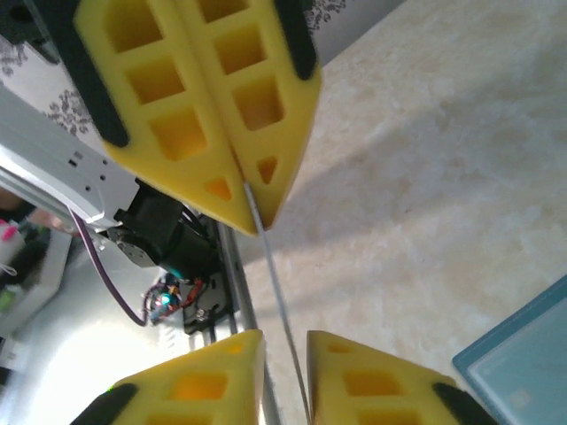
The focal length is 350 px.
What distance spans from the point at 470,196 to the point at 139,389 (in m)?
0.324

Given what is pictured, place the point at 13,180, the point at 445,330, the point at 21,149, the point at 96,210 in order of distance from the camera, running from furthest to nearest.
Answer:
the point at 13,180 → the point at 96,210 → the point at 21,149 → the point at 445,330

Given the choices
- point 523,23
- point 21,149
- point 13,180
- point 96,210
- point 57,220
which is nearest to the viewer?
point 21,149

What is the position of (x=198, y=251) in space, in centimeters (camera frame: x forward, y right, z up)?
(44.6, -11.0, -4.6)

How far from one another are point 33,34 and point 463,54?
1.531ft

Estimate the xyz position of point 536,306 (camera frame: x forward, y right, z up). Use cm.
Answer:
(23.5, 17.2, -6.2)

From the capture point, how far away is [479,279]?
0.270 metres

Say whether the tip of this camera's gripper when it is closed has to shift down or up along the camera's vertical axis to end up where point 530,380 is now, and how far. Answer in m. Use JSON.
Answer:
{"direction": "down", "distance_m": 0.066}

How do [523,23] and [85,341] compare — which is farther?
[85,341]

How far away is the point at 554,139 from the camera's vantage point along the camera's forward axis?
30.0 cm

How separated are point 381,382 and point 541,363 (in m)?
0.207

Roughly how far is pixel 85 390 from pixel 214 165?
0.542 meters

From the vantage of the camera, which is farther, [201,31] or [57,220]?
[57,220]

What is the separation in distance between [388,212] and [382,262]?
0.057 meters

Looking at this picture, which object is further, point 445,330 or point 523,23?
point 523,23

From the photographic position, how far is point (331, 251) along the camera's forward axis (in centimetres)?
37.1

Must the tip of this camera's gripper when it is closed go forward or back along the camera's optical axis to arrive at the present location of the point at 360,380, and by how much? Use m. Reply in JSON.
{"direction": "back", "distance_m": 0.022}

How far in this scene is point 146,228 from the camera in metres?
0.379

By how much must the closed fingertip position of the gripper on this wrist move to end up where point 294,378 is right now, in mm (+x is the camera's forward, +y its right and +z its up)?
(218, 9, -110)

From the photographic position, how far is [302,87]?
78 mm

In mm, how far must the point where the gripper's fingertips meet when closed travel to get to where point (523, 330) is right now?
214

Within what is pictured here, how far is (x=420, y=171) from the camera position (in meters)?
0.366

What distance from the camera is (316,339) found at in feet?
0.273

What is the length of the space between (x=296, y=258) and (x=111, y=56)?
0.338m

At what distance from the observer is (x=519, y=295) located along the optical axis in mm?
249

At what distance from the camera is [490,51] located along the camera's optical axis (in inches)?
15.96

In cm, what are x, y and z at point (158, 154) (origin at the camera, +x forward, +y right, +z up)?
(7.6, -2.7, 1.3)
